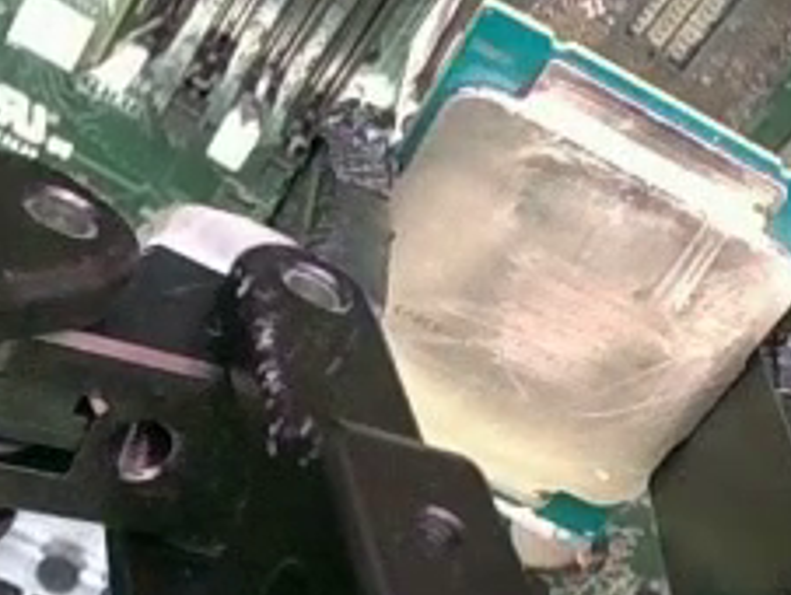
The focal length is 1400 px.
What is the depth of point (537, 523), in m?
0.162
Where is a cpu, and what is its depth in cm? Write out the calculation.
Pixel: (579, 302)
Edges: (396, 185), (733, 378)
Size in the image = √((733 − 396)² + (378 − 185)²) = 388 px
True size ≈ 4.2 cm
Depth = focal length × true size ÷ size in the image = 1400 × 4.2 ÷ 388 = 15.2 cm
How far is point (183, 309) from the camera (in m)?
0.112
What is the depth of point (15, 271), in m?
0.095
